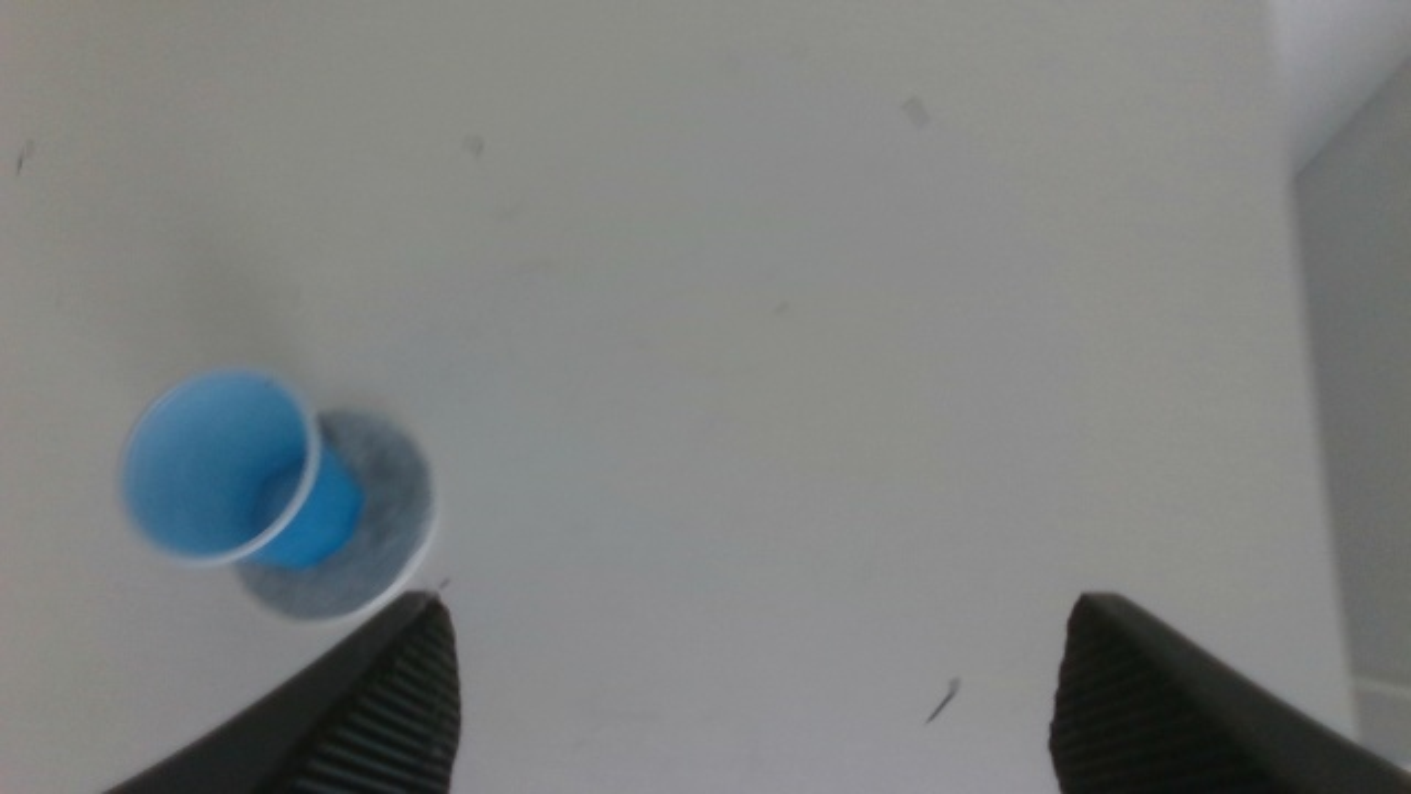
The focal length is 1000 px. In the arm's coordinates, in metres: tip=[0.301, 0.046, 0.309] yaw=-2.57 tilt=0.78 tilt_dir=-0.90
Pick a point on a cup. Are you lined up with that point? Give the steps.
Cup: pixel (221, 468)
Where the gripper would land if lowered vertically: (796, 791)
Gap right in the picture ≈ -0.230 m
Gap up in the picture ≈ 0.117 m
Picture right, in the arm's axes = (cos(yaw), sin(yaw)) = (cos(-2.57), sin(-2.57)) = (-0.841, -0.541)
Picture up, in the arm's axes = (-sin(yaw), cos(yaw)) = (0.541, -0.841)
Move = gap right × picture right + gap up × picture up = -0.230 × (-0.841, -0.541) + 0.117 × (0.541, -0.841) = (0.257, 0.026) m
Goal = tip + move = (0.301, 0.046) + (0.257, 0.026) = (0.558, 0.072) m
Length of the move = √(0.257² + 0.026²) = 0.258 m
Lined up (within 0.02 m)? 0.258 ≥ 0.02, so no
